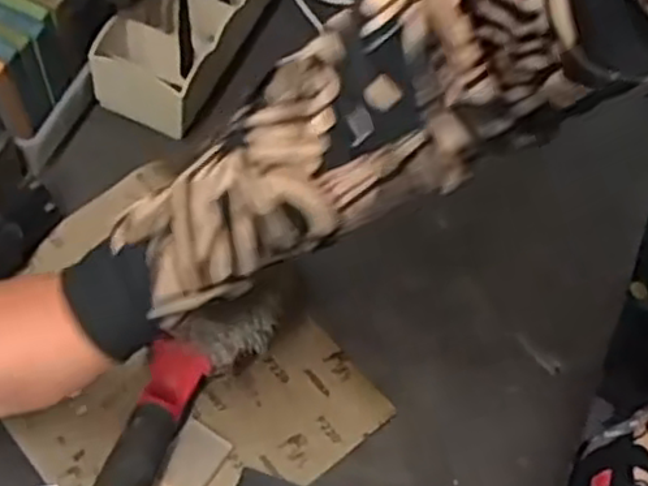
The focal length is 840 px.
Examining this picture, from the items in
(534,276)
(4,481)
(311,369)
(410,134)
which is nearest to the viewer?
(410,134)

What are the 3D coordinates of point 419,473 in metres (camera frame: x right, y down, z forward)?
(0.068, 0.166, 0.601)

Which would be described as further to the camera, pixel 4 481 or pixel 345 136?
pixel 4 481

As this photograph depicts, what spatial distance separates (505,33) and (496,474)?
1.158ft

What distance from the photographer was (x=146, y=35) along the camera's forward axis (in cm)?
71.2

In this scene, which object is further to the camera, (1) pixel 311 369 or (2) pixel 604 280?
(2) pixel 604 280

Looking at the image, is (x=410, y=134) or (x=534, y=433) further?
(x=534, y=433)

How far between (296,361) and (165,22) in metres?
0.321

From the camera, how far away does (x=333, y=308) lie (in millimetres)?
659

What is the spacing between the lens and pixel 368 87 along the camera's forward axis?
409mm

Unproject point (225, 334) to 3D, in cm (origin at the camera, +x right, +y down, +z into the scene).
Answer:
(-6.5, 6.0, 54.6)

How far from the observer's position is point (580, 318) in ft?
2.265

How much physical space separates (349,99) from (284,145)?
0.039 meters

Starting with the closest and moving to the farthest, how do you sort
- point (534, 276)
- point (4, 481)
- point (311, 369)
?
point (4, 481) → point (311, 369) → point (534, 276)

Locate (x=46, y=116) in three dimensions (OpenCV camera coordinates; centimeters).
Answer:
(-21.9, -9.9, 65.9)

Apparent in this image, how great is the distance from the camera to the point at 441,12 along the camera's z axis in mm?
385

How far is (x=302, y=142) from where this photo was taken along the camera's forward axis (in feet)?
1.386

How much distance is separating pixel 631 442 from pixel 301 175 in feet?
1.005

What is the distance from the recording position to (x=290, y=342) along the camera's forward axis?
639 mm

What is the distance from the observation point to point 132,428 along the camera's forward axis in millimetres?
558

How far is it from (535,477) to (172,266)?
333 mm

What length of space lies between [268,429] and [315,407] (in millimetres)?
39

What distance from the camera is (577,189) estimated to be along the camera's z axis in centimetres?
76.4
